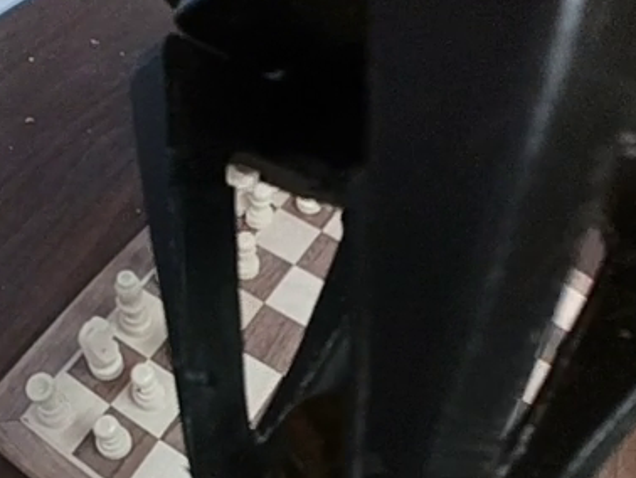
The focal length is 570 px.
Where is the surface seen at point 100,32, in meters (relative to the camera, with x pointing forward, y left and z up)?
(0.478, 0.198, 0.195)

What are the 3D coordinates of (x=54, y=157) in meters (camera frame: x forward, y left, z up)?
(0.375, 0.187, 0.062)

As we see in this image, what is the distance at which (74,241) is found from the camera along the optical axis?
0.334 m

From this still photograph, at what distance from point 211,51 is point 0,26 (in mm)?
524

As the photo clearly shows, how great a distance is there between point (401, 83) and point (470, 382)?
23 millimetres

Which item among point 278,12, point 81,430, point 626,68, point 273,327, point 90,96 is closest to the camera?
point 626,68

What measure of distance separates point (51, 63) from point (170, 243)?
1.468 ft

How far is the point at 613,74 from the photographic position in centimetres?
3.4

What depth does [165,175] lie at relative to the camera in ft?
0.254

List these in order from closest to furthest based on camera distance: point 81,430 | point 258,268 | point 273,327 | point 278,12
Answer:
point 278,12, point 81,430, point 273,327, point 258,268

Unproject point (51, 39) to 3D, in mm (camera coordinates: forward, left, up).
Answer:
(464, 242, 189)

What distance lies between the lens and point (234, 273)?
0.081 metres

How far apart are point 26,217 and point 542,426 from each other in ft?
1.166

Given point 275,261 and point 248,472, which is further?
point 275,261

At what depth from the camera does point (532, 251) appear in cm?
3.8

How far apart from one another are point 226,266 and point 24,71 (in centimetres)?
45.1

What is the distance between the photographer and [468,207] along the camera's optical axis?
37 mm

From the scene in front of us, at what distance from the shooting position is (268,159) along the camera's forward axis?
84 mm

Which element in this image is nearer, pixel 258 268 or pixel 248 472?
pixel 248 472

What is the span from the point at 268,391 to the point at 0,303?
0.563ft

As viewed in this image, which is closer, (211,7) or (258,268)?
(211,7)

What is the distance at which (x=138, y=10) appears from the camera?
508mm

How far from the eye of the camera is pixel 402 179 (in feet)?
0.136
